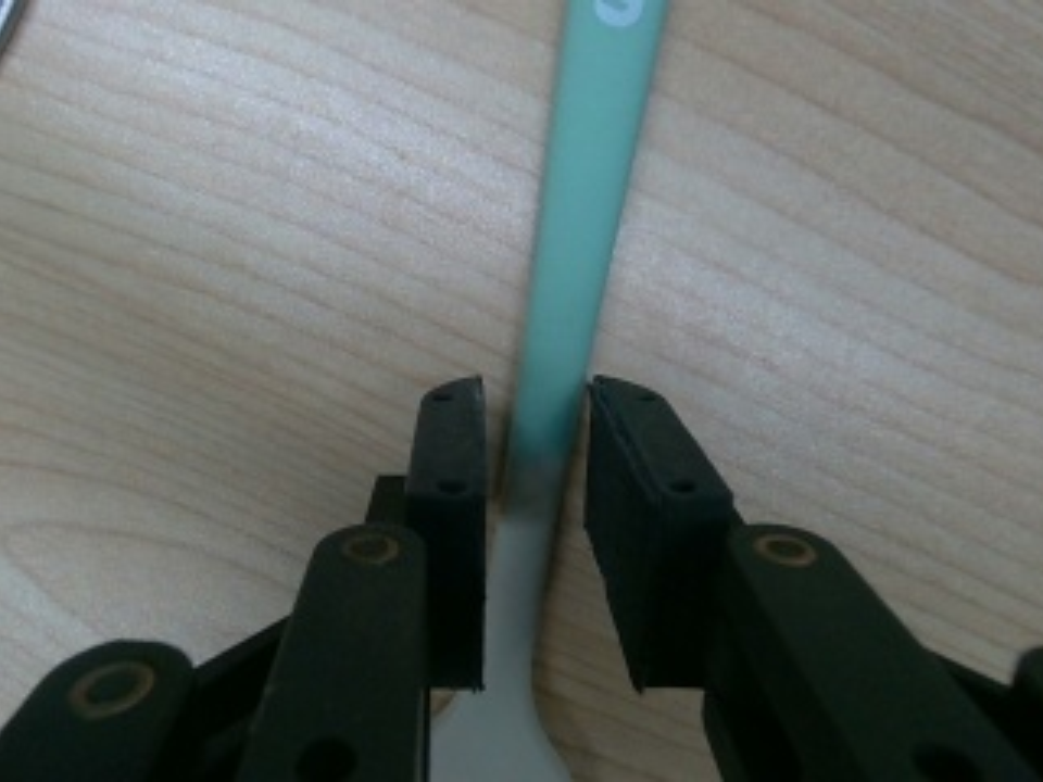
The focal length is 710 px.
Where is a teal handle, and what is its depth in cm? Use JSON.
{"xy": [611, 34], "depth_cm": 10.5}
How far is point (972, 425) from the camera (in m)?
0.115
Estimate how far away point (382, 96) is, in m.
0.112
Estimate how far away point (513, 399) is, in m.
0.105
